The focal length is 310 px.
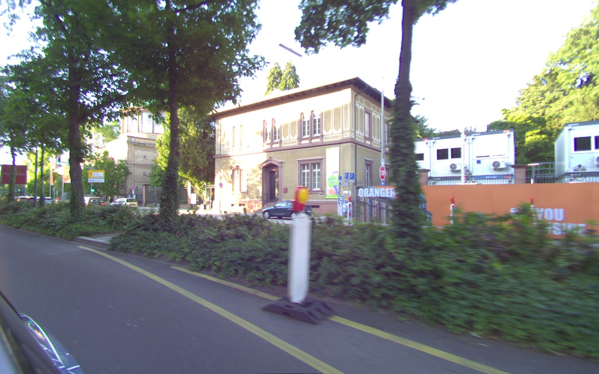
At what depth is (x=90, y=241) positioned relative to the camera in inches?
362

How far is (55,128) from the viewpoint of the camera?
14.0 m

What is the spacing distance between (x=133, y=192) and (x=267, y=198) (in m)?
20.8

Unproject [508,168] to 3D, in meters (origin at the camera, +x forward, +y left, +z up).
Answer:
(19.58, -13.41, 1.04)

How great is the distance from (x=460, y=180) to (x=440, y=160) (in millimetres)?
2330

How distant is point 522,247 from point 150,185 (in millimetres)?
49035

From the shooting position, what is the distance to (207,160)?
1389 inches

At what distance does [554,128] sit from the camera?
30.7 m

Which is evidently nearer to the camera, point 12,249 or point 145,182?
point 12,249

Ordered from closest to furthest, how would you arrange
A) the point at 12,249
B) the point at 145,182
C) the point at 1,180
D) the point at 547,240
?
the point at 547,240 → the point at 12,249 → the point at 1,180 → the point at 145,182

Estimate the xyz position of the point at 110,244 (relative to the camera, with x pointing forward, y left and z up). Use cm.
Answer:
(835, 494, -153)

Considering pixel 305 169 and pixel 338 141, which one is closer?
pixel 338 141

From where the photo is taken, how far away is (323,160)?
25663 mm

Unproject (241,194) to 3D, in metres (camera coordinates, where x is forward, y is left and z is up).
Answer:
(31.33, 5.35, -0.83)

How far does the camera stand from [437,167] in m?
22.0

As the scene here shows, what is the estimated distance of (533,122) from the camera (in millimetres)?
26185

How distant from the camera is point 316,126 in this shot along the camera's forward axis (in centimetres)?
2649

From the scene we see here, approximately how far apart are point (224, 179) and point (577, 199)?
92.4 ft

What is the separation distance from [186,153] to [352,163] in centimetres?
1831

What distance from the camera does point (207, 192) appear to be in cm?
3609

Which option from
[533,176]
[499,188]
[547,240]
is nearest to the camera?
[547,240]

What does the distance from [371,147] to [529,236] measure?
2300 cm
